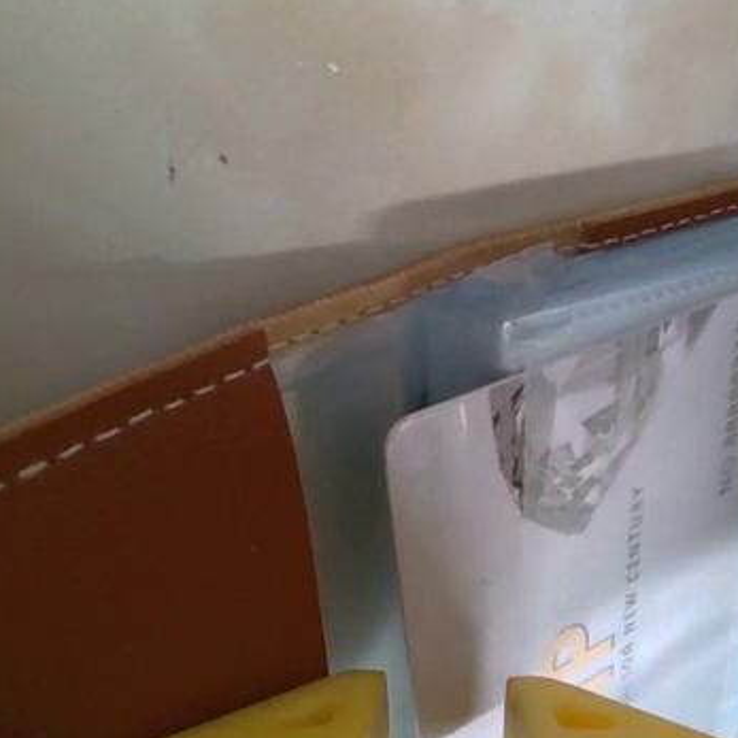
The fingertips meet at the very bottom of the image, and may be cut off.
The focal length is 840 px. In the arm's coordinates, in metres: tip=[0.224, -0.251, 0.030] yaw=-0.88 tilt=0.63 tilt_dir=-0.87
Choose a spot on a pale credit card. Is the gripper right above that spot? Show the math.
Pale credit card: at (571, 498)
Where the gripper would land: (446, 712)
Gap right in the image ≈ 0.016 m
Gap up in the image ≈ 0.023 m
Image right, in the arm's axes = (cos(yaw), sin(yaw)) = (cos(-0.88), sin(-0.88)) = (0.637, -0.771)
Image up, in the arm's axes = (-sin(yaw), cos(yaw)) = (0.771, 0.637)
Move = gap right * image right + gap up * image up = 0.016 * (0.637, -0.771) + 0.023 * (0.771, 0.637) = (0.028, 0.002) m
New position = tip + move = (0.224, -0.251) + (0.028, 0.002) = (0.252, -0.249) m
Distance to move = sqrt(0.028^2 + 0.002^2) = 0.028 m
Lined up (within 0.02 m)? 0.028 >= 0.02, so no
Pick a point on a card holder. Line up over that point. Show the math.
Card holder: at (111, 573)
Where the gripper would land: (446, 712)
Gap right in the image ≈ -0.031 m
Gap up in the image ≈ 0.030 m
Image right, in the arm's axes = (cos(yaw), sin(yaw)) = (cos(-0.88), sin(-0.88)) = (0.637, -0.771)
Image up, in the arm's axes = (-sin(yaw), cos(yaw)) = (0.771, 0.637)
Move = gap right * image right + gap up * image up = -0.031 * (0.637, -0.771) + 0.030 * (0.771, 0.637) = (0.003, 0.043) m
New position = tip + move = (0.224, -0.251) + (0.003, 0.043) = (0.227, -0.208) m
Distance to move = sqrt(0.003^2 + 0.043^2) = 0.043 m
Already lined up (within 0.02 m)? 0.043 >= 0.02, so no
